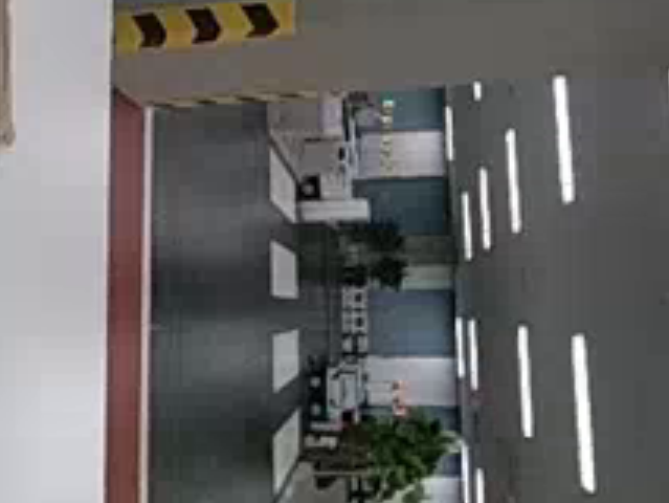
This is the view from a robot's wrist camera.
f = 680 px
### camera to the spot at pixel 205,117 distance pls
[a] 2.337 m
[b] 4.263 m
b

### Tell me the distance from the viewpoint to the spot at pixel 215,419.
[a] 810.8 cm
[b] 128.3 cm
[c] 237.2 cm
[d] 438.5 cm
d

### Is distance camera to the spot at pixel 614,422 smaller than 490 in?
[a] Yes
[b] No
a

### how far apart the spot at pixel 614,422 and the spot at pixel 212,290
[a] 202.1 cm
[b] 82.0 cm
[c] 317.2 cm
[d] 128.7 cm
c

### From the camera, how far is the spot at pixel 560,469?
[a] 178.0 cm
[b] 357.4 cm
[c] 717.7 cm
c

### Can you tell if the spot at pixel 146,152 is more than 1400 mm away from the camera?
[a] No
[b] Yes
b

